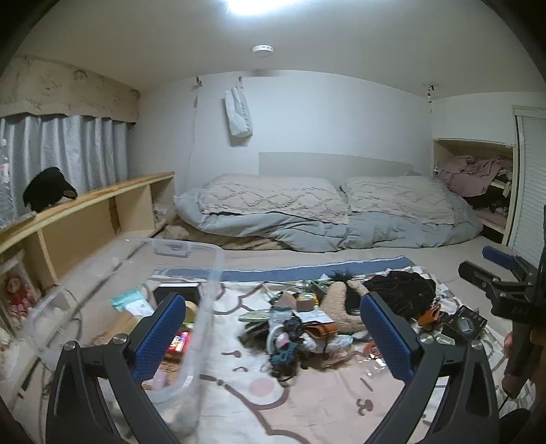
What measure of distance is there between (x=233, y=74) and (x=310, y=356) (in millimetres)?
1446

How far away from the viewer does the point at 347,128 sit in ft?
3.90

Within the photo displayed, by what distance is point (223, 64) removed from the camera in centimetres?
91.2

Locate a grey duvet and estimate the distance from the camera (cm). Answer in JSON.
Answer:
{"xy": [307, 225], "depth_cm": 89.0}

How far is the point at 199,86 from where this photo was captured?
1038mm

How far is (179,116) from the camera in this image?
1100mm

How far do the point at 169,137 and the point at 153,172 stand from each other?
25.7cm

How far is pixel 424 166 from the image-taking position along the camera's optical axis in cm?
127.7

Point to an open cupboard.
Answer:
(478,184)

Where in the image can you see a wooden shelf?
(85, 212)

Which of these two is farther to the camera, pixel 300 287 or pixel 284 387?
pixel 300 287

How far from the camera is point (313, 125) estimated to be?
1.18m

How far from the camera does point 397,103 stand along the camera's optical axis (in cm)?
110.6

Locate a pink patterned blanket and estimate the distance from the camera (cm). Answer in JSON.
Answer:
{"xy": [307, 402], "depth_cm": 26.9}

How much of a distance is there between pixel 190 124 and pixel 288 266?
1057 mm

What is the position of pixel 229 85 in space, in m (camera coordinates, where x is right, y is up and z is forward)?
(-0.260, 0.929, 1.053)

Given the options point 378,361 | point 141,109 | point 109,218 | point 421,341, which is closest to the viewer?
point 421,341

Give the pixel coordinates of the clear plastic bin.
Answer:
[204, 307]

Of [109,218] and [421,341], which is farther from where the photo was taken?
[109,218]

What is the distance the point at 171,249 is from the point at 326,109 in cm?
122.8

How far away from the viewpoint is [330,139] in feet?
3.98

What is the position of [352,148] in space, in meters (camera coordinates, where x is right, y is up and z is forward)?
(0.540, 0.572, 1.234)
